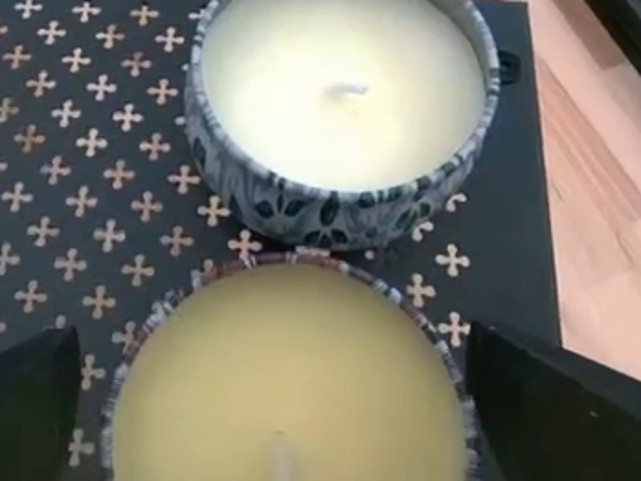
Prompt: How far away does pixel (403, 193) sit from the point where this was shot? No need to be exact.
Response: roughly 11 cm

Prompt: How far into the scene is pixel (340, 300), counting from the camera? No need to be exact.
Response: roughly 11 cm

Prompt: For the log: distance between pixel (596, 480) and pixel (212, 54)? No need to be exact.
Response: roughly 9 cm

Prompt: I'd like to know the distance between pixel (318, 107) and pixel (434, 111). No need to be exact.
Response: roughly 2 cm

